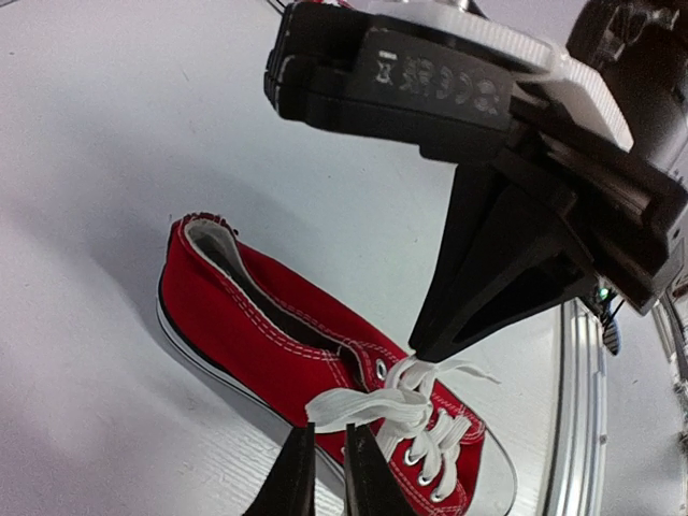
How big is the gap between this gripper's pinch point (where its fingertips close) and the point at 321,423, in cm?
2.0

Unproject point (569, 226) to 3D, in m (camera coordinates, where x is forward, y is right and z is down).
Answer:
(0.093, 0.069, -0.007)

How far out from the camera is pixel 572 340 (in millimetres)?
349

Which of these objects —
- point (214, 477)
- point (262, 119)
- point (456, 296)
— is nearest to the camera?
point (456, 296)

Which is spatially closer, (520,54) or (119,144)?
(520,54)

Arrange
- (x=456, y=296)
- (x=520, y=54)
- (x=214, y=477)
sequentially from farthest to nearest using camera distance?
(x=214, y=477) → (x=456, y=296) → (x=520, y=54)

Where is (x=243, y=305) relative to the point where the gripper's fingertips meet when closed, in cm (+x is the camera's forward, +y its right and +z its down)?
(4.5, -3.6, -3.1)

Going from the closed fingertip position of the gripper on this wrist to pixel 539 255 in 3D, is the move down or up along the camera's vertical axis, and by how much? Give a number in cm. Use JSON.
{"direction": "up", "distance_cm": 5.1}

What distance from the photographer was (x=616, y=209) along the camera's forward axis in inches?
3.31

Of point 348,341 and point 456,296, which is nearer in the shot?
point 456,296

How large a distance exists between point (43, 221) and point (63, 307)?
55 mm

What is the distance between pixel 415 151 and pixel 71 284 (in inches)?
13.57

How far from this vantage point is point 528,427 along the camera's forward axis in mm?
266

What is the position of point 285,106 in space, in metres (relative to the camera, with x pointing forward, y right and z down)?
(0.063, -0.009, -0.026)

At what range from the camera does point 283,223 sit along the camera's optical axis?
0.249m

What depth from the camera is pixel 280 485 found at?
0.207 ft

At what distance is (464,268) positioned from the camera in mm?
120

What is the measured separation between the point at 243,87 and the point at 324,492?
0.318 metres

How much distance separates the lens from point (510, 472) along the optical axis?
0.591 feet

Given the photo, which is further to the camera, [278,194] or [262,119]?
[262,119]

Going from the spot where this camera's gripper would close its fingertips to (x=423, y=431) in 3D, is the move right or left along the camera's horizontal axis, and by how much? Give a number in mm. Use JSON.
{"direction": "right", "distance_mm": 42}

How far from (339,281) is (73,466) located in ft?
0.638

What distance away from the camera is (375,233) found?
288mm

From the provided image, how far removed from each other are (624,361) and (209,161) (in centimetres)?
58.3

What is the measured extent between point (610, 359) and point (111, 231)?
21.96 inches

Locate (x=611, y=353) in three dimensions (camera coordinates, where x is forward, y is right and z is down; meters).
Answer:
(0.391, 0.379, 0.139)

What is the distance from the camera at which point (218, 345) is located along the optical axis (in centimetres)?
14.6
